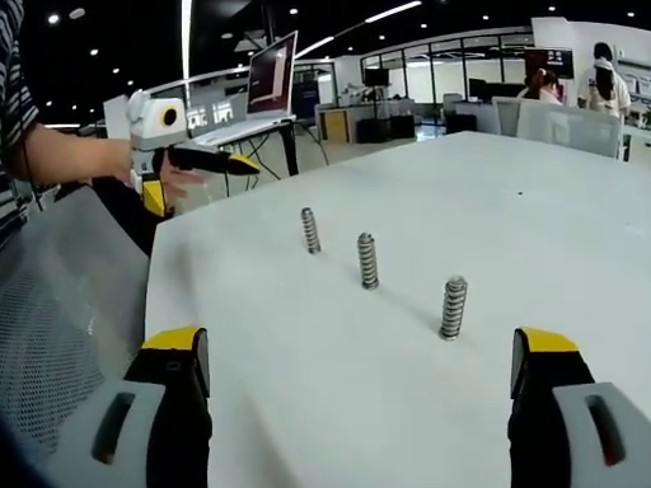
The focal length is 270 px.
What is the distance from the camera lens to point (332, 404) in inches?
6.35

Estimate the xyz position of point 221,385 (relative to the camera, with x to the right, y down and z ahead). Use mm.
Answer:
(-85, 115, 184)

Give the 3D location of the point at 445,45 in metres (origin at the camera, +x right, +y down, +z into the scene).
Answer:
(2.463, -4.164, 4.106)

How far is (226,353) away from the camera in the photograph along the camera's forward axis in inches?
8.44

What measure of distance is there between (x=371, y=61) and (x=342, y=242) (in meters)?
6.254

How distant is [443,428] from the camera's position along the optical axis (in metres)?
0.126

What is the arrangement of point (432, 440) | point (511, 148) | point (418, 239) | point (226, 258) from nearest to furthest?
point (432, 440), point (418, 239), point (226, 258), point (511, 148)

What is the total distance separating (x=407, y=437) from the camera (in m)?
0.128

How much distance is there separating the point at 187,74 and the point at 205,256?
5950 millimetres

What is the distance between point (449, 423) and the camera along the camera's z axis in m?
0.128

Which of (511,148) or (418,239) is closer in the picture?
(418,239)

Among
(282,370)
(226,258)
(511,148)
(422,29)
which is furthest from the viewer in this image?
(422,29)

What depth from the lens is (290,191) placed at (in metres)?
0.587

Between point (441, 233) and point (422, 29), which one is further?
point (422, 29)

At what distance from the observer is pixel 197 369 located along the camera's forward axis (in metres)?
0.085

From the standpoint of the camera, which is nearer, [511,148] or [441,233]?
[441,233]

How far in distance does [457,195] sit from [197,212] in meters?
0.547

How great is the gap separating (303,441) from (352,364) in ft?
0.237

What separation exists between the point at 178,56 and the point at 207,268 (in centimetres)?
588.7

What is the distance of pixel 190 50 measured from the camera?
3.773 meters

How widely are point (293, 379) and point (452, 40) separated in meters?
6.289

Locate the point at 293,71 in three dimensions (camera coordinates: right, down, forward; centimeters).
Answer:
(-9.3, -43.7, 58.7)

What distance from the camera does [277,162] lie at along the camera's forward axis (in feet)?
12.128
